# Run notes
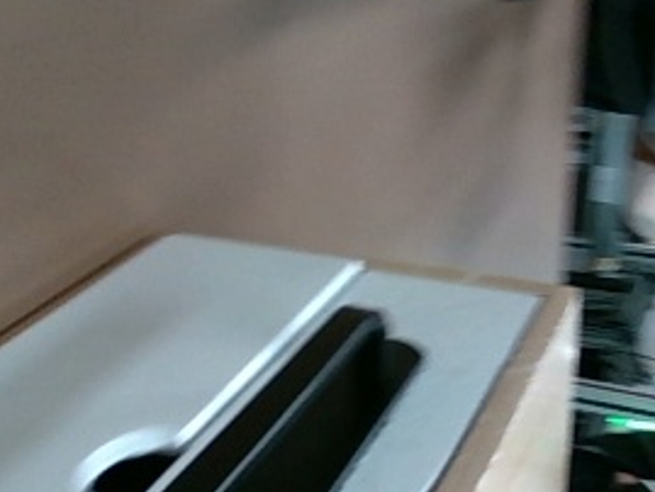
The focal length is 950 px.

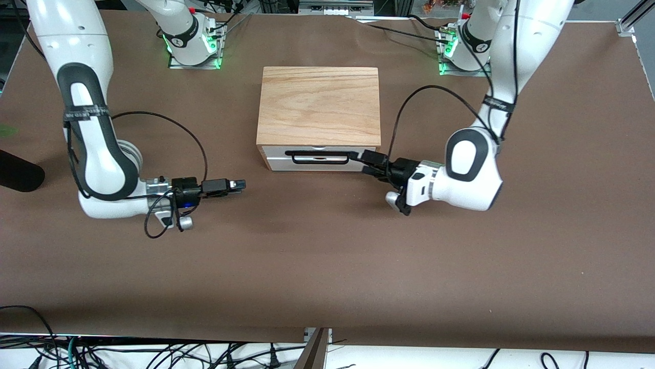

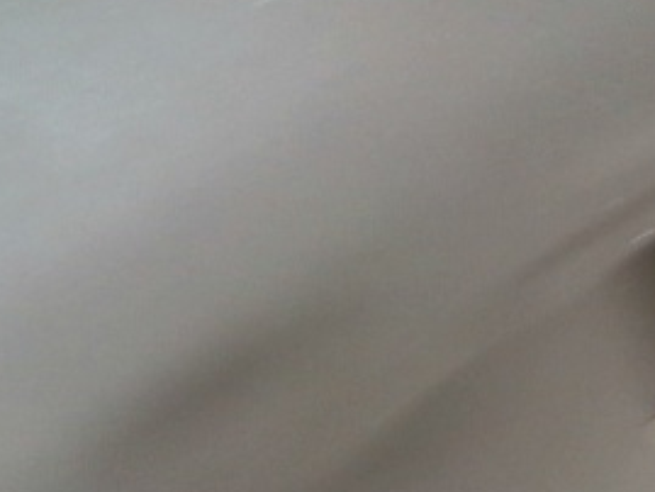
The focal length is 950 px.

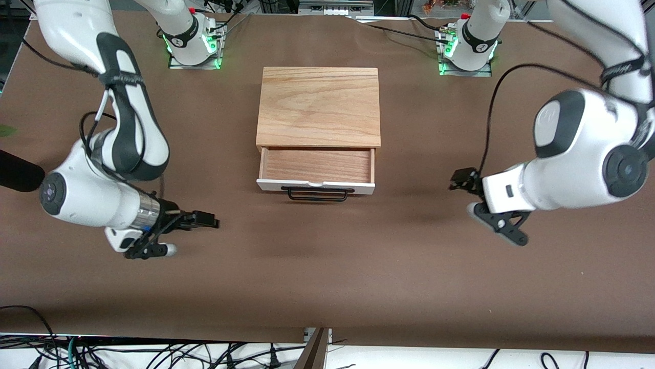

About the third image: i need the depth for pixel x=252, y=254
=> About 0.454 meters.
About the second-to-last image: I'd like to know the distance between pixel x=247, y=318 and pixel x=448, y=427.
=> Looks like 0.121 meters.
